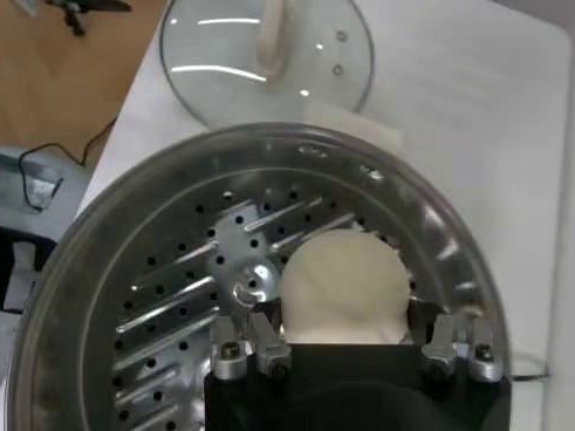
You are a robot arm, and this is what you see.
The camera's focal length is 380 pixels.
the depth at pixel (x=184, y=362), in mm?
Depth: 295 mm.
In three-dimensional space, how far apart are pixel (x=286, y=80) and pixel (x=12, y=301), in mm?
Somewhere around 794 mm.
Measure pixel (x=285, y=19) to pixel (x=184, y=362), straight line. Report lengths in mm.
approx 442 mm
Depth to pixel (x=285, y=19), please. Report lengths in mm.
The depth is 518 mm.
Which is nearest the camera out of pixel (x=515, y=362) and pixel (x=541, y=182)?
I'd say pixel (x=515, y=362).
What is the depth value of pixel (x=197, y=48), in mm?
It's roughly 519 mm from the lens.
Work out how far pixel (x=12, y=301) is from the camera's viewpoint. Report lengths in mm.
Roughly 892 mm.
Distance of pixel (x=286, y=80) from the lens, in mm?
About 516 mm from the camera.
